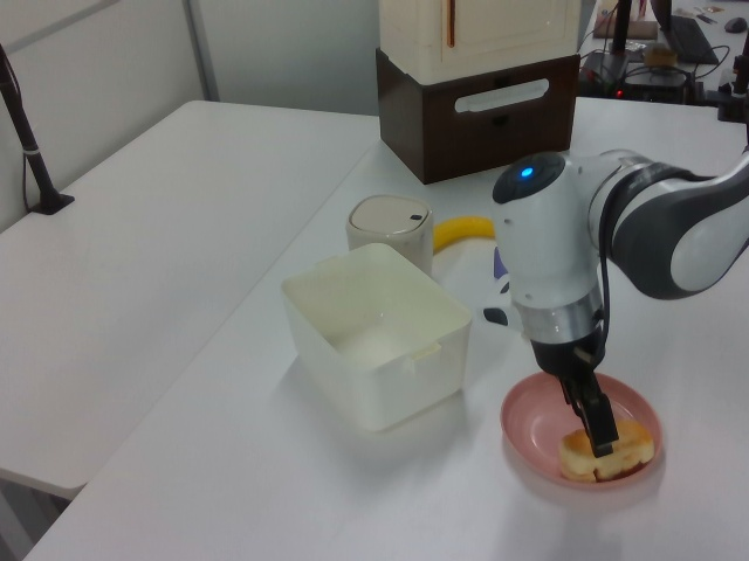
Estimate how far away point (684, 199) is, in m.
0.591
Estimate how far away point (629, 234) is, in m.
0.613
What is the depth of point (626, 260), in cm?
61.9
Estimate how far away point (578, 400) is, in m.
0.774
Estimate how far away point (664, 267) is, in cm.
59.3
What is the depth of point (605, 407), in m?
0.733
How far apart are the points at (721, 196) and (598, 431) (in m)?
0.295
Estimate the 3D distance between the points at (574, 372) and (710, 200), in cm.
23.7
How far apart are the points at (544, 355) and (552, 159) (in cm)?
21.4
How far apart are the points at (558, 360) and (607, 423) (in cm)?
8.4
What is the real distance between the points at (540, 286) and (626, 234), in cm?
10.1
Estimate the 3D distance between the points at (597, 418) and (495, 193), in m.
0.267
